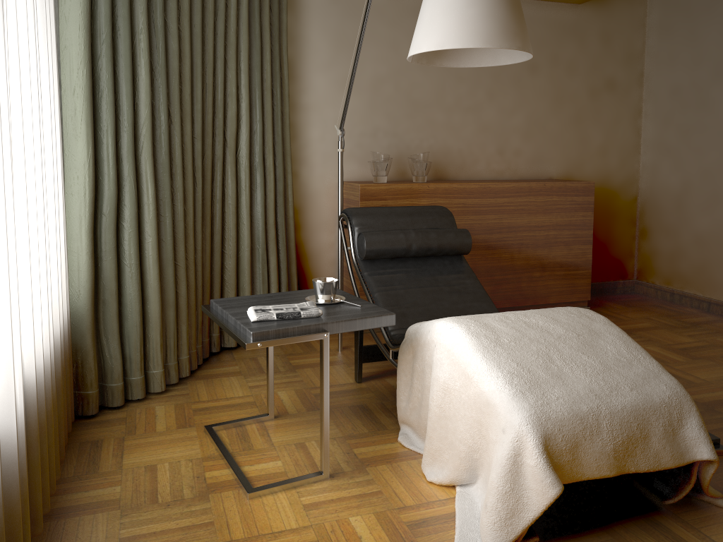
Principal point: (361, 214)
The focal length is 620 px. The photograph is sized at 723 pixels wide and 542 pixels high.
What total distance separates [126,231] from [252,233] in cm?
96

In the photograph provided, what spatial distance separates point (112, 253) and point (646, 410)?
2.02 meters

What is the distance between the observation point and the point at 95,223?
252 cm

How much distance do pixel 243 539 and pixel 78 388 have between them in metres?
1.13

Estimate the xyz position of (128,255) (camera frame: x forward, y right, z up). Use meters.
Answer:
(2.61, -0.98, -0.17)

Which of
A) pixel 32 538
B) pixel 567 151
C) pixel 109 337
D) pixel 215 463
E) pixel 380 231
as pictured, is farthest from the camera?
pixel 567 151

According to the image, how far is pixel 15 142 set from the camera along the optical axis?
157 cm

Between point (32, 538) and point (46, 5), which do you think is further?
point (46, 5)

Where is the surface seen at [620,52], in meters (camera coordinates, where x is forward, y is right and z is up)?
(4.70, 1.96, 1.22)

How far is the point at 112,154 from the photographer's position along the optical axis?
250 centimetres

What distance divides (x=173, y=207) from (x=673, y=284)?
364cm

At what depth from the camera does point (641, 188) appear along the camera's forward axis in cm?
485

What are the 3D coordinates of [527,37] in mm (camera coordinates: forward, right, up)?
(2151, 573, 614)

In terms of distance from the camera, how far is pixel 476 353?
74.9 inches

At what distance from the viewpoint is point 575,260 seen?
4.20 m

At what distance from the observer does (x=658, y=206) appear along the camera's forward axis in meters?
4.70

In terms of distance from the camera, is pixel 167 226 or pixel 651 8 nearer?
pixel 167 226

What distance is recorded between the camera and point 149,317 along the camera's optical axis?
2.71m

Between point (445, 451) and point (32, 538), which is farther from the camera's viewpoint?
point (445, 451)

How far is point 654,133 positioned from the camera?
471cm

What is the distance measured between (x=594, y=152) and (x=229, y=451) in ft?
11.7

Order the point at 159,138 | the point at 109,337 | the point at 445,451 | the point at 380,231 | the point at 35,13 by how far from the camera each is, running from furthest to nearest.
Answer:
the point at 380,231
the point at 159,138
the point at 109,337
the point at 445,451
the point at 35,13

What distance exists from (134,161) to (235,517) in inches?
57.9
